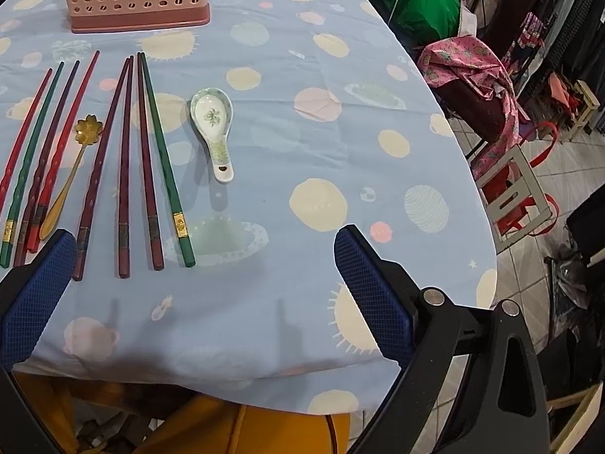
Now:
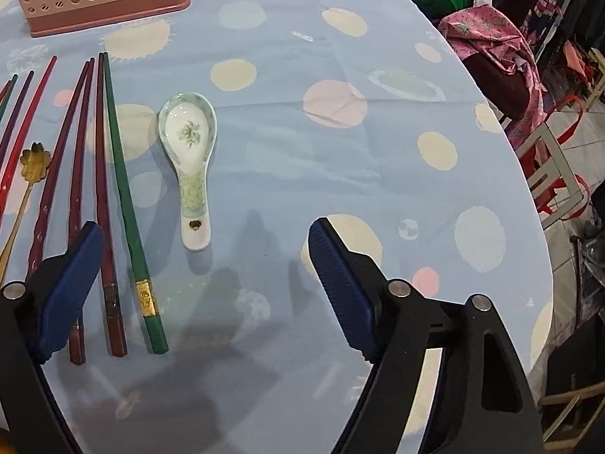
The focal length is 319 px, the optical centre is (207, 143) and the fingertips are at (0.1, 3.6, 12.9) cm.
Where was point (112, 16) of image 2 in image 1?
[146, 23]
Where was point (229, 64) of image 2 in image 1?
[240, 71]
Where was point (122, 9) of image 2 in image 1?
[155, 19]
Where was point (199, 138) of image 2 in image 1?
[219, 120]
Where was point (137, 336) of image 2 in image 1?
[171, 254]
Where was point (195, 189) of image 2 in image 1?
[219, 150]
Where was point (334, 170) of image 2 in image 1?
[314, 149]
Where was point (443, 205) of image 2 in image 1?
[397, 181]
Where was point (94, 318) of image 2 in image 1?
[139, 240]
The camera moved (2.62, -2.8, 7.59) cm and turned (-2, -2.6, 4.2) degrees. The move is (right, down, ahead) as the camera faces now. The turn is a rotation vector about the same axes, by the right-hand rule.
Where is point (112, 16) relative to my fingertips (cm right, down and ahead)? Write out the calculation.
Match in image 1: (146, 23)
Lens distortion: too large to triangulate
Estimated depth ≈ 29.6 cm
Right of the camera ≈ -9.7 cm
Down from the camera ≈ -13.0 cm
From the fingertips = (right, down, depth) - fingertips = (-9.7, -13.0, 29.6) - (0.1, 3.6, 12.9) = (-9.8, -16.6, 16.7) cm
Between the fingers? no
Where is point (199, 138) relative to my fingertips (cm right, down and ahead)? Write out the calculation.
Match in image 1: (219, 120)
Lens distortion: small
Corrected for the turn = (219, 120) rotated by (2, 2.6, -4.2) degrees = (231, 107)
Shift in x = 231 - 199 = 32 px
Pixels from centre = 231 - 207 = 24 px
Depth = (focal length · move right - pixels from centre · move ahead) / shift = (319 · 2.62 - 24 · 7.59) / 32 = (835.78 - 182.16) / 32 = 653.62 / 32 = 20.4 cm
Right of the camera = (x - centre x) · depth / focal length = (199 - 207) · 20.4 / 319 = -0.5 cm
Down from the camera = (y - centre y) · depth / focal length = (138 - 143) · 20.4 / 319 = -0.3 cm
From the fingertips = (right, down, depth) - fingertips = (-0.5, -0.3, 20.4) - (0.1, 3.6, 12.9) = (-0.6, -3.9, 7.5) cm
Between the fingers? no
